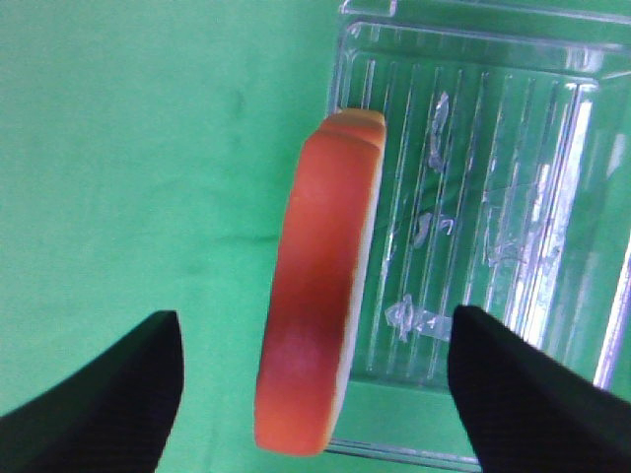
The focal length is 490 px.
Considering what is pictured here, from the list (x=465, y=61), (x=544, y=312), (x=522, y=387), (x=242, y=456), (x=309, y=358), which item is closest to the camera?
(x=522, y=387)

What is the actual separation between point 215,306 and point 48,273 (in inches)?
3.58

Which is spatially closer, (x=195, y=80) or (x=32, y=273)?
(x=195, y=80)

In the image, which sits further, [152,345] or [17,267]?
[17,267]

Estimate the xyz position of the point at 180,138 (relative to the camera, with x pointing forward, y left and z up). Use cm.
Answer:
(24.6, 6.7, 3.9)

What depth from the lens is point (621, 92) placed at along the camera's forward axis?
0.228 meters

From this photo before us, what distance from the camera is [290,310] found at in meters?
0.117

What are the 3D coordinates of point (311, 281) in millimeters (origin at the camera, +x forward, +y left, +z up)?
(116, 1, -16)

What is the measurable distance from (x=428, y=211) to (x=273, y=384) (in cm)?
15.0

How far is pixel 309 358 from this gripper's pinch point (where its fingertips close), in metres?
0.004

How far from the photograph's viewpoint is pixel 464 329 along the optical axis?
4.29 inches

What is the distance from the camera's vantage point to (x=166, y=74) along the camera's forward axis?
241 mm

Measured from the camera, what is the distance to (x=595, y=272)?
0.815ft

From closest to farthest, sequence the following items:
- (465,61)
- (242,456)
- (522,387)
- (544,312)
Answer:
(522,387)
(465,61)
(544,312)
(242,456)

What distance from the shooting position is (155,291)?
26.3 centimetres

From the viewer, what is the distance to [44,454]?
6.3 centimetres

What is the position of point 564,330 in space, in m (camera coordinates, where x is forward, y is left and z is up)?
(0.254, -0.130, -0.060)

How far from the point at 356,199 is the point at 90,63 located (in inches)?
7.33

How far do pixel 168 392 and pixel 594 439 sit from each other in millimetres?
83

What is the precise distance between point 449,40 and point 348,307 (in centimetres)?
16.3

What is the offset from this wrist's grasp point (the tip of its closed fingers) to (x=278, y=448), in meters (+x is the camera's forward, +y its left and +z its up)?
(0.007, 0.009, -0.029)

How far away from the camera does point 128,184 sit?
0.252m

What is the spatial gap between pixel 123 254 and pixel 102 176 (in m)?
0.042

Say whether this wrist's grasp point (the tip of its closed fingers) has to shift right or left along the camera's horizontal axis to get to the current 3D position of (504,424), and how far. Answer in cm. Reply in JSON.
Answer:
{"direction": "right", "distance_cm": 3.6}

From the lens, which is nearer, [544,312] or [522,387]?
[522,387]

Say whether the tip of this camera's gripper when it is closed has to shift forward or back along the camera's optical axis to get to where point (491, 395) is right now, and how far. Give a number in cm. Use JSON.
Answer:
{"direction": "back", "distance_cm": 2.3}

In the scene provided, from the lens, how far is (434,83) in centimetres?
23.5
